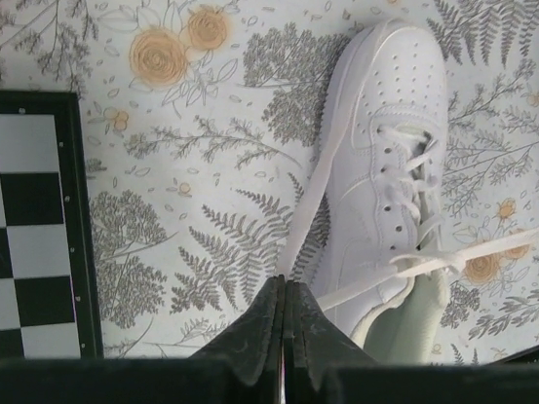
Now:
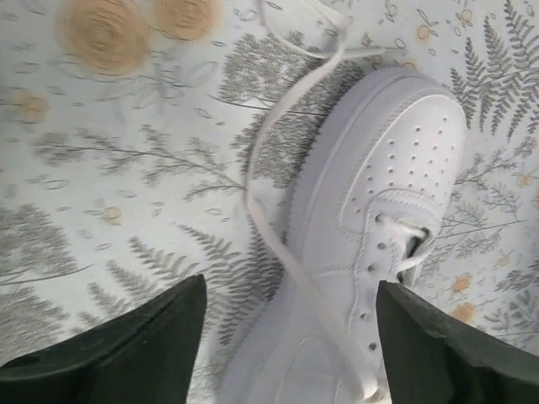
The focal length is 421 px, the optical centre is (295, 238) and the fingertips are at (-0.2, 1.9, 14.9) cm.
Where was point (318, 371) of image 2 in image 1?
[360, 262]
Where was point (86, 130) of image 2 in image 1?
[157, 128]
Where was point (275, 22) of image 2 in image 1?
[273, 20]
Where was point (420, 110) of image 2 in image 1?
[393, 43]
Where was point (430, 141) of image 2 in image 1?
[408, 64]
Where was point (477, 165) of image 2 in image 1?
[481, 95]
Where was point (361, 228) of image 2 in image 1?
[368, 143]
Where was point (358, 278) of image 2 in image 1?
[375, 181]
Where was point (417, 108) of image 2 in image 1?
[390, 42]
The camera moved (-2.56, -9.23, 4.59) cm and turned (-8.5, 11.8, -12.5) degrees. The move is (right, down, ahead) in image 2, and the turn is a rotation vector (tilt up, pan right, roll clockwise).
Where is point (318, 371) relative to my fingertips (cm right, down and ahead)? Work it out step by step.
Same point in image 1: (360, 262)
Lens distortion: small
Without the rotation = (360, 262) rotated by (8.5, -11.8, 12.5) degrees = (273, 204)
Parallax in y = 204 - 371 = -167 px
Pixels from centre = 204 - 238 = -34 px
Depth = (focal length * move down - pixels from centre * move ahead) / parallax = (421 * (-9.23) - (-34) * 4.59) / (-167) = (-3885.83 - (-156.06)) / (-167) = -3729.77 / (-167) = 22.3 cm
Right of the camera = (x - centre x) * depth / focal length = (318 - 295) * 22.3 / 421 = 1.2 cm
Down from the camera = (y - centre y) * depth / focal length = (371 - 238) * 22.3 / 421 = 7.0 cm
From the fingertips = (right, down, depth) - fingertips = (1.2, 7.0, 22.3) - (-0.2, 1.9, 14.9) = (1.4, 5.1, 7.4) cm
Between the fingers? no
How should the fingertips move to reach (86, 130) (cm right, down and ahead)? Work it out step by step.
Same point in image 1: (157, 128)
Lens distortion: small
Without the rotation = (157, 128) rotated by (8.5, -11.8, 12.5) degrees = (81, 2)
Parallax in y = 2 - 130 = -128 px
Pixels from centre = 2 - 238 = -236 px
Depth = (focal length * move down - pixels from centre * move ahead) / parallax = (421 * (-9.23) - (-236) * 4.59) / (-128) = (-3885.83 - (-1083.24)) / (-128) = -2802.59 / (-128) = 21.9 cm
Right of the camera ≈ -11.0 cm
Down from the camera ≈ -5.7 cm
From the fingertips = (right, down, depth) - fingertips = (-11.0, -5.7, 21.9) - (-0.2, 1.9, 14.9) = (-10.8, -7.6, 7.0) cm
Between the fingers? no
